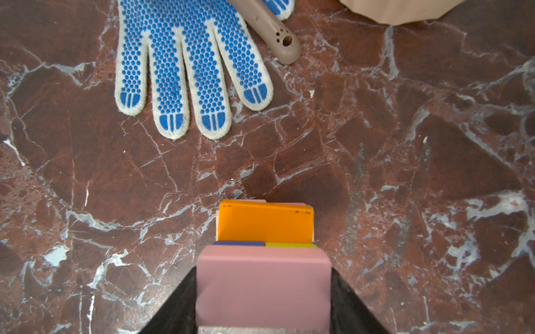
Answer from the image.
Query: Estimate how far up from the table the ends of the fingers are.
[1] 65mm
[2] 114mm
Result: [1] 65mm
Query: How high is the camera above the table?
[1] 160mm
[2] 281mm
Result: [1] 160mm
